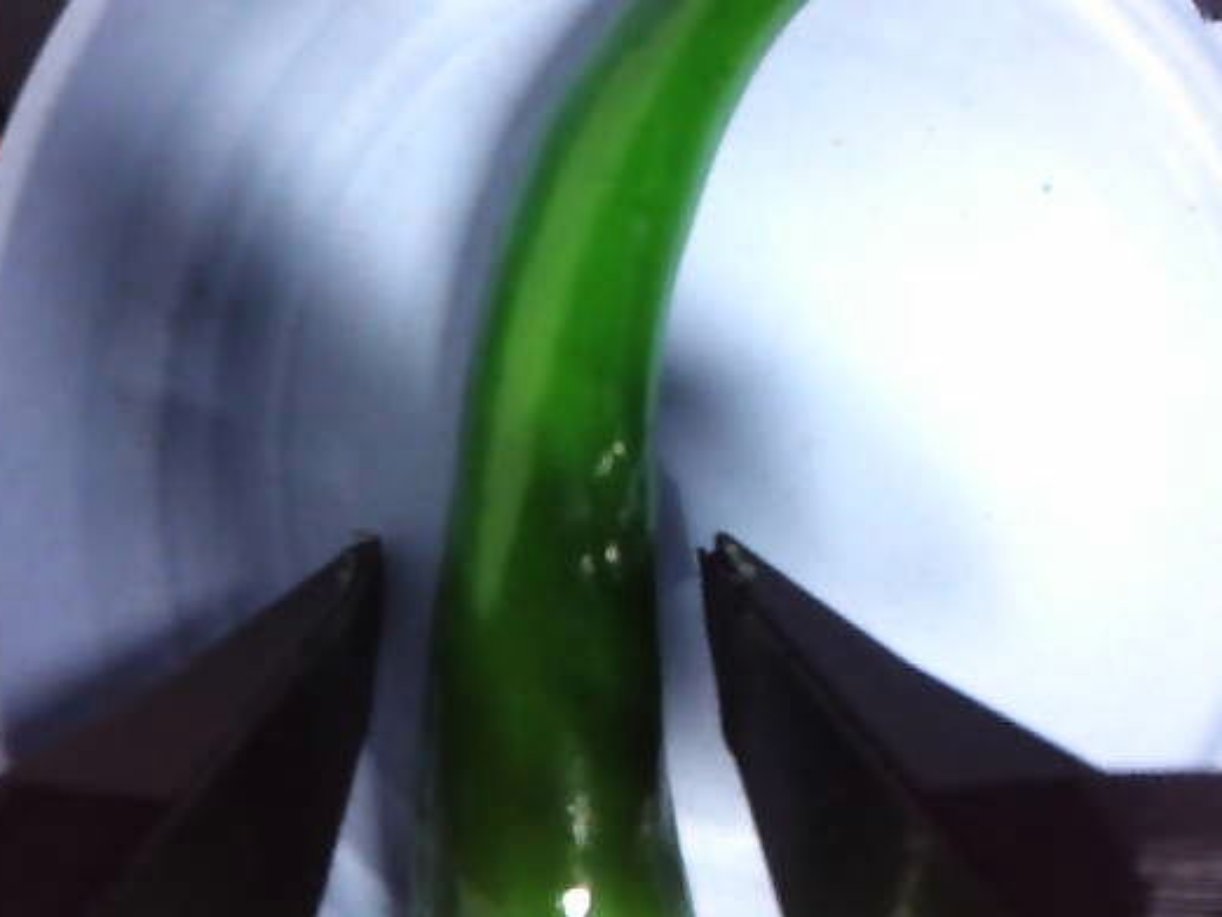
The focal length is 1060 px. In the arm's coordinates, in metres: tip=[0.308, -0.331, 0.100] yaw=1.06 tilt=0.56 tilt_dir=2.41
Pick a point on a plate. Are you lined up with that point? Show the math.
Plate: pixel (998, 381)
Where the gripper would land: (544, 573)
Offset right in the image ≈ 0.076 m
Offset up in the image ≈ 0.030 m
Image right, in the arm's axes = (cos(yaw), sin(yaw)) = (cos(1.06), sin(1.06)) = (0.489, 0.872)
Image up, in the arm's axes = (-sin(yaw), cos(yaw)) = (-0.872, 0.489)
Move = offset right × image right + offset up × image up = 0.076 × (0.489, 0.872) + 0.030 × (-0.872, 0.489) = (0.011, 0.081) m
Target = tip + move = (0.308, -0.331) + (0.011, 0.081) = (0.319, -0.250) m
Distance to move = √(0.011² + 0.081²) = 0.082 m
Lined up (within 0.02 m)? 0.082 ≥ 0.02, so no
